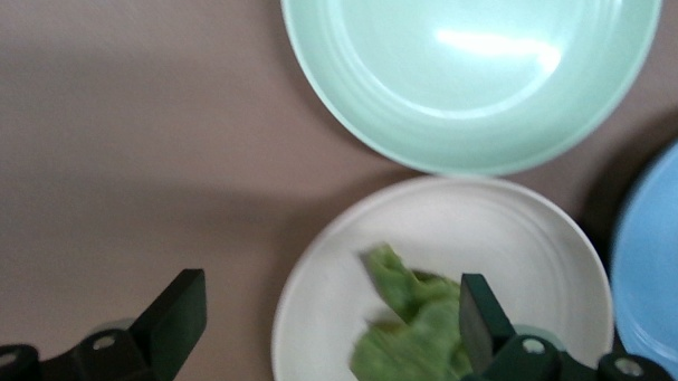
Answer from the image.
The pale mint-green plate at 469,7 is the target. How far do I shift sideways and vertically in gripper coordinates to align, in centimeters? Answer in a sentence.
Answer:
The sideways and vertical offset from the gripper's axis to the pale mint-green plate at 469,7 is 7.0 centimeters right and 12.3 centimeters up.
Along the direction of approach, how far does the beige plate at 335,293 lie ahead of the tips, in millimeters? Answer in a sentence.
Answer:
In the pointing direction, the distance still to close between the jaws and the beige plate at 335,293 is 84 millimeters.
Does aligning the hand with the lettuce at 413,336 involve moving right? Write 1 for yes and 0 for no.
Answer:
1
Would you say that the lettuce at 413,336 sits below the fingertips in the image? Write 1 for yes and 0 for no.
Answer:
1.
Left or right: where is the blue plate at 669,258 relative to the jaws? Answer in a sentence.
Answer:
To reach the blue plate at 669,258, the hand has to go right.
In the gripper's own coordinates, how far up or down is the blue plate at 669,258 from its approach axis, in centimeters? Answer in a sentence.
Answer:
The gripper's vertical error to the blue plate at 669,258, expressed in its own frame, is 2.7 centimeters down.
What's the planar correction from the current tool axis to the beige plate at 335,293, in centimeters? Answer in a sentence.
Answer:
Aligning the claw with the beige plate at 335,293 in the gripper frame takes 0.5 centimeters left and 4.1 centimeters down.
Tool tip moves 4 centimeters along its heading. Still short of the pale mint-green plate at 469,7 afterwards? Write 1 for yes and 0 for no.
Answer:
1
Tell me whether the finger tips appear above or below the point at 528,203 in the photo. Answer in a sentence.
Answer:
In the photo, the finger tips are below the point at 528,203.
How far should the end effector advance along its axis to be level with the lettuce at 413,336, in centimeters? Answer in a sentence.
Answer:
In the gripper's forward direction, the gap from the tips to the lettuce at 413,336 measures 8.0 centimeters.
